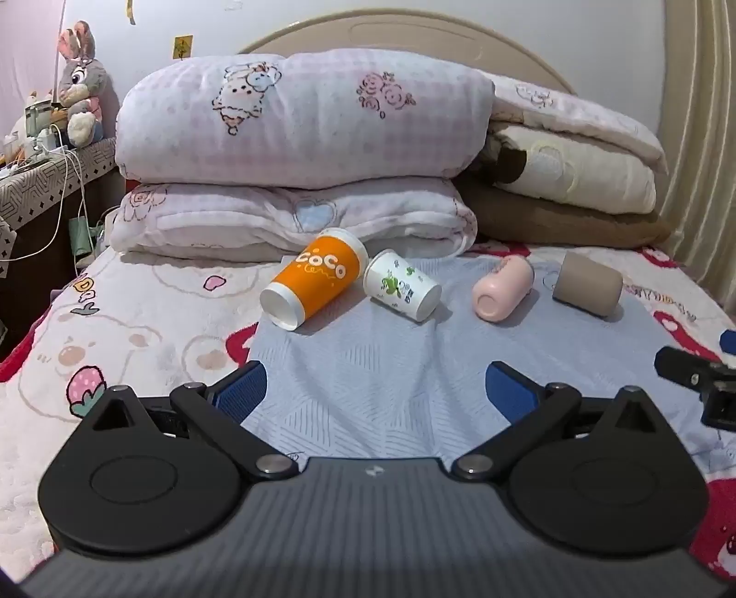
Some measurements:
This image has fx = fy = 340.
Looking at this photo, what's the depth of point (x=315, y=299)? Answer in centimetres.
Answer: About 39.1 cm.
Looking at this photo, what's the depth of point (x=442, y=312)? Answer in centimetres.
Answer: About 43.5 cm.
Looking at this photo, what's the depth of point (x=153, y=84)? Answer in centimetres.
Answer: About 39.5 cm.
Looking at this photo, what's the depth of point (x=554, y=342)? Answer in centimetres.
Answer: About 39.1 cm.
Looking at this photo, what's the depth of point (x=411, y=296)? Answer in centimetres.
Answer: About 39.2 cm.
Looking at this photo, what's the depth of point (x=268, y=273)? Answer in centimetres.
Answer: About 51.5 cm.
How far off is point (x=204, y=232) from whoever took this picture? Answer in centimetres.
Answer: About 47.6 cm.
